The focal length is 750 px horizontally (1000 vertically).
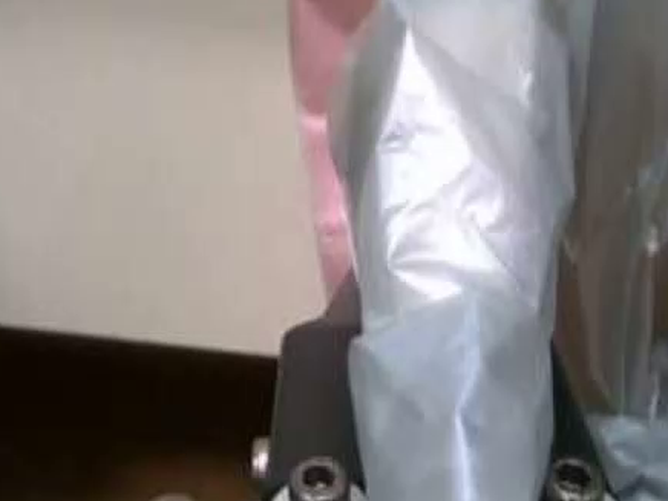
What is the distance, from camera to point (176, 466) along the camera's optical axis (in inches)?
22.75

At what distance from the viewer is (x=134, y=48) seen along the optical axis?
0.263 m

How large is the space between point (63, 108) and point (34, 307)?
67mm

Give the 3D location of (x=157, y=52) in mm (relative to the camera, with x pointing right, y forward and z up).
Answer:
(-62, 263, 51)

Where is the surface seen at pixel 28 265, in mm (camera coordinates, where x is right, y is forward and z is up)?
(-120, 293, -5)

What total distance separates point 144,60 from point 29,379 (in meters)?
0.428

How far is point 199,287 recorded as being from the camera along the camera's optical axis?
29.7 cm

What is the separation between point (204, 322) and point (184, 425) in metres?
0.326

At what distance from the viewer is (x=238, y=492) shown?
568 mm

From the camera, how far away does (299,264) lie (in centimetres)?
29.6

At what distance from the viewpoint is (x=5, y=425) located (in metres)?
0.585

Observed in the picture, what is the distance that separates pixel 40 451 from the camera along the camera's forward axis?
1.871 feet

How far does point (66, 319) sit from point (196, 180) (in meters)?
0.073

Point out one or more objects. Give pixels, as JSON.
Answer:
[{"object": "garbage bag", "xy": [455, 356]}]

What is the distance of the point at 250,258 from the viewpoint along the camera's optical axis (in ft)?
0.962
